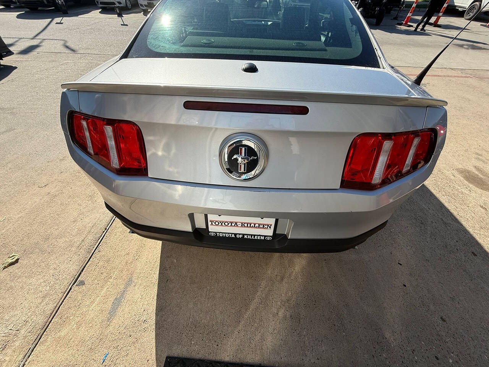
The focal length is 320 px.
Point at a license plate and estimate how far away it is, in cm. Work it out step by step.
Pixel: (241, 227)
Opposite edges: (207, 224), (274, 229)
Apparent span = √((274 - 207)² + (229 - 224)²) = 67 px
Actual span ≈ 27.1 cm
Distance from the camera = focal length × actual span / apparent span = 320 × 27.1 / 67 = 129.4 cm
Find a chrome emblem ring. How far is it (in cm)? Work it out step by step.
Pixel: (243, 156)
Opposite edges: (219, 156), (267, 156)
Apparent span = 267 - 219 = 48 px
Actual span ≈ 17.1 cm
Distance from the camera = focal length × actual span / apparent span = 320 × 17.1 / 48 = 114.0 cm
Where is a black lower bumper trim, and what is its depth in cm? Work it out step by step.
Pixel: (246, 244)
Opposite edges: (107, 208), (385, 226)
Apparent span = √((385 - 107)² + (226 - 208)²) = 279 px
Actual span ≈ 116.7 cm
Distance from the camera = focal length × actual span / apparent span = 320 × 116.7 / 279 = 133.8 cm
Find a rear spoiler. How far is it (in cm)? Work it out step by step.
Pixel: (255, 93)
Opposite edges: (61, 85), (445, 102)
Apparent span = √((445 - 61)² + (102 - 85)²) = 384 px
Actual span ≈ 131.6 cm
Distance from the camera = focal length × actual span / apparent span = 320 × 131.6 / 384 = 109.7 cm
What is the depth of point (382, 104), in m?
1.112
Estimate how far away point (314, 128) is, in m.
1.103
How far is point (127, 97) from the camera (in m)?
1.148
